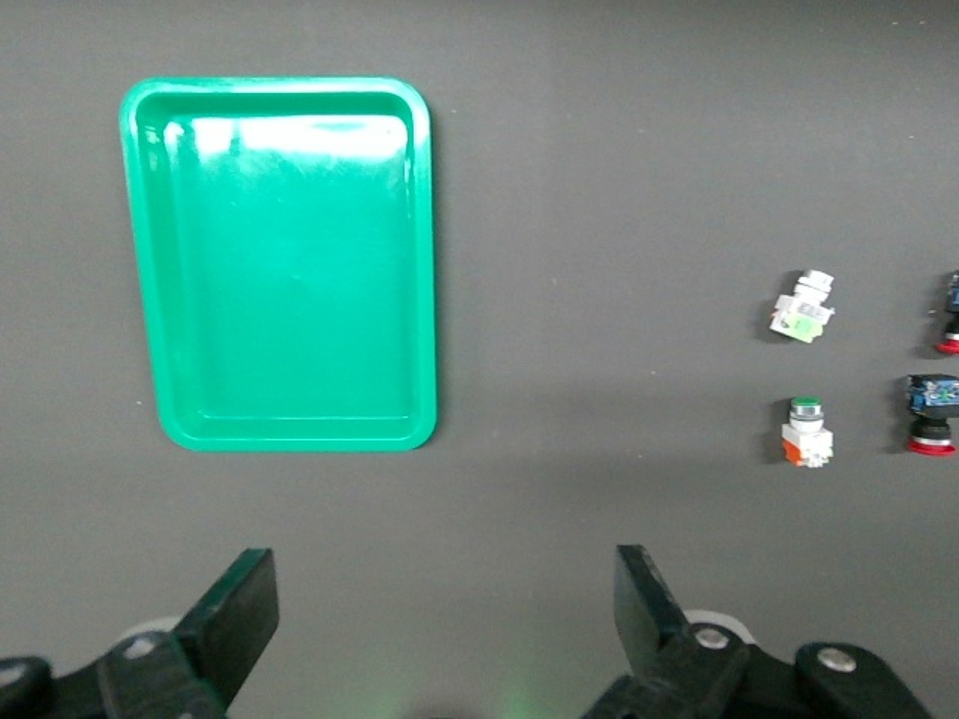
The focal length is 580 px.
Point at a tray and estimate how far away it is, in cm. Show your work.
Pixel: (280, 202)
Opposite edges: (274, 79), (282, 450)
Apparent size = sqrt((282 - 274)^2 + (450 - 79)^2) = 371 px
Physical size: about 33.2 cm
Depth = focal length * physical size / apparent size = 580 * 33.2 / 371 = 51.9 cm
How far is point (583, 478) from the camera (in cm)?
59.1
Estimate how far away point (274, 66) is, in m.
0.51
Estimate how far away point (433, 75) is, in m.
0.51
